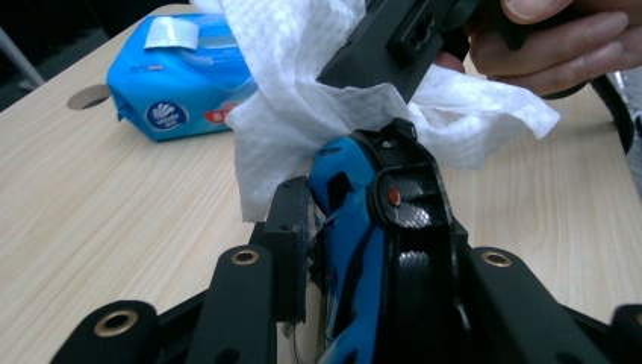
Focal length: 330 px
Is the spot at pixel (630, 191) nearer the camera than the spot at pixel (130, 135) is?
yes
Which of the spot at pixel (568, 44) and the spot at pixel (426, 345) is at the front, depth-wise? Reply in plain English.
Closer: the spot at pixel (426, 345)
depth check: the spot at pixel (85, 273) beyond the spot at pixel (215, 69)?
no
